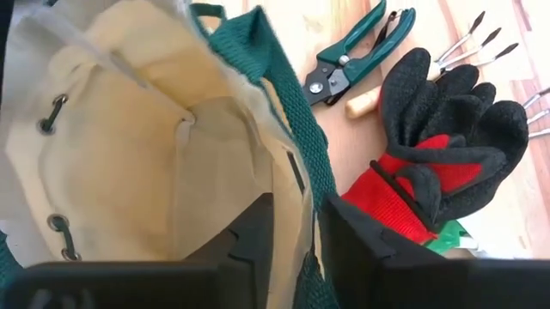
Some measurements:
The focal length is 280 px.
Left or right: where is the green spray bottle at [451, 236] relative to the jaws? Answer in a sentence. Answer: Relative to my fingers, the green spray bottle at [451, 236] is on my right.
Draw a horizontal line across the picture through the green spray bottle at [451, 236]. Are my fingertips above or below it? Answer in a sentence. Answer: In the picture, the fingertips are above the green spray bottle at [451, 236].
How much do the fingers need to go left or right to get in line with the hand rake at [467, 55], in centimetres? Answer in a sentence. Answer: The left/right gap between the gripper fingers and the hand rake at [467, 55] measures 17.7 centimetres right.
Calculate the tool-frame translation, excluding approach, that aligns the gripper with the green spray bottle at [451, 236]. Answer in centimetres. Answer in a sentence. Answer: The in-plane displacement from the gripper axis to the green spray bottle at [451, 236] amounts to 11.9 centimetres right and 6.9 centimetres down.
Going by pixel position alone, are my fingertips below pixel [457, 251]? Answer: No.
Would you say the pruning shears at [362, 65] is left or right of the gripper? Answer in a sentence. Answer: With respect to the fingers, the pruning shears at [362, 65] is located on the right.
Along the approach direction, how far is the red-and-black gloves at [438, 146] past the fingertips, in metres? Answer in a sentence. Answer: Looking down the gripper's axis, the fingertips are behind the red-and-black gloves at [438, 146] by 0.086 metres.
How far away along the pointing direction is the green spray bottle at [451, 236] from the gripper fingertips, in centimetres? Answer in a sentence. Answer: The forward offset of the green spray bottle at [451, 236] from the gripper's fingertips along the approach axis is 7.2 centimetres.
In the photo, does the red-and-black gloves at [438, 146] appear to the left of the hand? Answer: No
